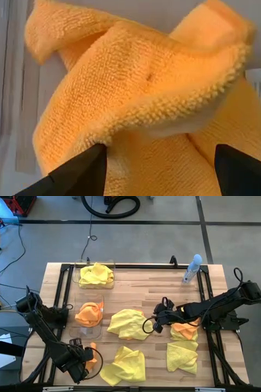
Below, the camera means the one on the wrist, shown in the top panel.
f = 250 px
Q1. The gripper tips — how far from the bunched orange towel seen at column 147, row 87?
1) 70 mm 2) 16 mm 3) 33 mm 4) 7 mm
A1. 3

